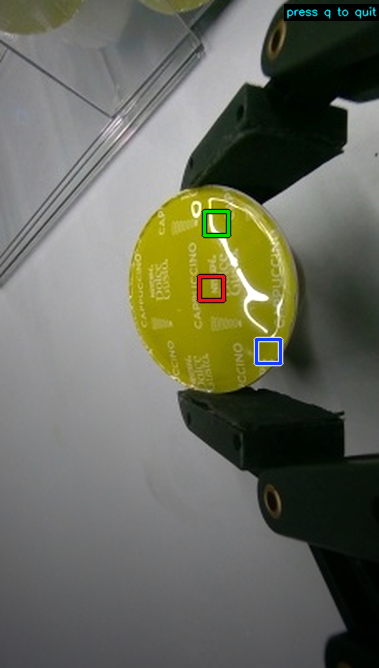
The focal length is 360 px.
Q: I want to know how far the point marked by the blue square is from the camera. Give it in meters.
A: 0.085
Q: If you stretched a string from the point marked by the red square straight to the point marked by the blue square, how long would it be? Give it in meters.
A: 0.021
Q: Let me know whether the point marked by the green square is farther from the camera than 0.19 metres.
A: no
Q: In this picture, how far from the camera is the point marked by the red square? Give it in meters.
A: 0.090
